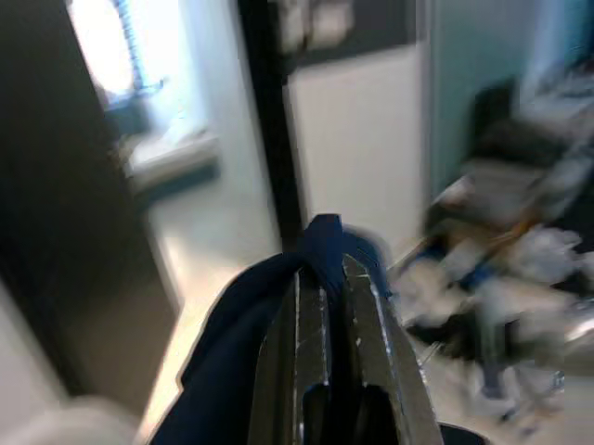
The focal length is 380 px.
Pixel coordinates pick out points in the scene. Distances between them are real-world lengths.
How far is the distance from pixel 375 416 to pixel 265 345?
2.5 centimetres

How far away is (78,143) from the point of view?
2.881 feet

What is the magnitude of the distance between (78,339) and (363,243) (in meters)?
0.98

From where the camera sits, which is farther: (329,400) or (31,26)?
(31,26)

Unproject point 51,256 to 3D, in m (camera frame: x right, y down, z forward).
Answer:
(-0.561, 0.080, 0.846)

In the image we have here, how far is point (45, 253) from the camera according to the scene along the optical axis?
836mm

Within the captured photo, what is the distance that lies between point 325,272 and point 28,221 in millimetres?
931

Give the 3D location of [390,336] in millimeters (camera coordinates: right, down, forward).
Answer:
(18, 23, 75)

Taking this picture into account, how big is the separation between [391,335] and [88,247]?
1.00 meters

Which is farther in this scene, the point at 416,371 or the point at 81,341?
the point at 81,341

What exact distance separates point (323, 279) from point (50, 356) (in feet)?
3.22

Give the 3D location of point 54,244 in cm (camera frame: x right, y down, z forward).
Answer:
(-55.6, 5.3, 84.9)

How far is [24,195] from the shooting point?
31.66 inches

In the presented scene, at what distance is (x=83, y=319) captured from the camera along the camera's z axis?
2.978ft

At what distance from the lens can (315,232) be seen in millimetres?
110

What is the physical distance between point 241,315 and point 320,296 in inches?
1.39

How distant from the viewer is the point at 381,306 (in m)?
0.08

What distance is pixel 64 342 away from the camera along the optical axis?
86.4 cm

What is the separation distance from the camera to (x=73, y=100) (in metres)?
0.87

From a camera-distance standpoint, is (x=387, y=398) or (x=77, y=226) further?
(x=77, y=226)

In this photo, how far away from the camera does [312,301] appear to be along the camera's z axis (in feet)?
0.27
